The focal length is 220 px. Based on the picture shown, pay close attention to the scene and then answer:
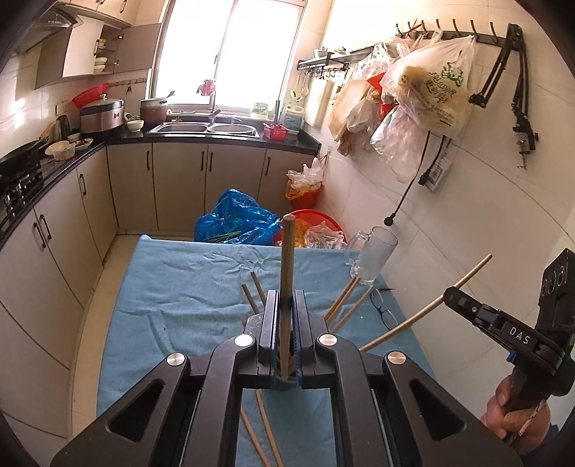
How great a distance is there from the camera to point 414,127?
553mm

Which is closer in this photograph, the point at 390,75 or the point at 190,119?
the point at 390,75

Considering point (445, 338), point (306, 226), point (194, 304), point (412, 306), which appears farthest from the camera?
point (306, 226)

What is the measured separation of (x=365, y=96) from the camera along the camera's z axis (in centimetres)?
75.6

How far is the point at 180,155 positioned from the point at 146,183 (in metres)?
0.313

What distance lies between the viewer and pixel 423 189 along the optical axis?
0.609 m

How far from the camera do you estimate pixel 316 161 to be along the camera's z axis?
117.3 centimetres

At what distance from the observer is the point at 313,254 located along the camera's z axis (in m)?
0.635

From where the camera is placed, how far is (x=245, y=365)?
0.228 feet

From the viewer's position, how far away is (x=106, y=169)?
3.401ft

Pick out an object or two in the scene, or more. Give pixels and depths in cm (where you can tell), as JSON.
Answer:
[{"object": "chopstick", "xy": [286, 273]}, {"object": "kitchen counter", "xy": [201, 138], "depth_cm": 115.6}, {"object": "blue plastic bag", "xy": [237, 219], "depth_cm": 89.4}, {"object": "table", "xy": [119, 323], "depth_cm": 31.7}, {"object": "wrinkly blue towel", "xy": [187, 284], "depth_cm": 44.9}]

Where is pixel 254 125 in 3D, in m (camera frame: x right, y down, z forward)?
(-0.245, -0.876, 1.526)

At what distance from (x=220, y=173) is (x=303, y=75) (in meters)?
1.018

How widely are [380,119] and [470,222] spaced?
52.7 cm

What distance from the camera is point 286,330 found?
12.5 cm

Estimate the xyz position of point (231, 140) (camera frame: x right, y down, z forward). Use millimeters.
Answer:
(-331, -597, 1211)

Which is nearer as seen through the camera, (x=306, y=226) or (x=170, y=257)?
(x=170, y=257)

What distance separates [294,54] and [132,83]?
1.320m
